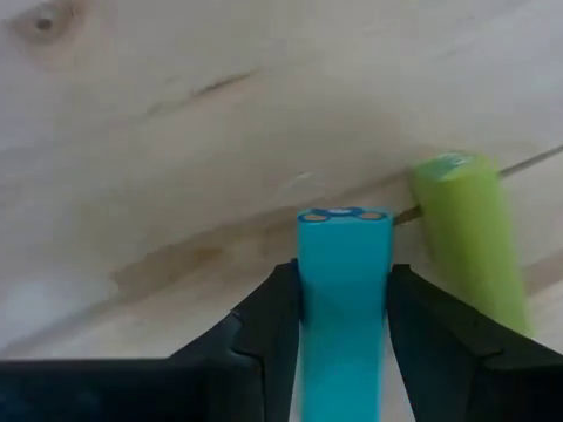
In the camera's image, would moving the yellow-green block @ (470, 235) straight to the right head it toward the cyan block @ (340, 264)?
A) no
B) yes
A
Which sits closer to the frame's right border: the cyan block @ (340, 264) or the yellow-green block @ (470, 235)?
A) the yellow-green block
B) the cyan block
A
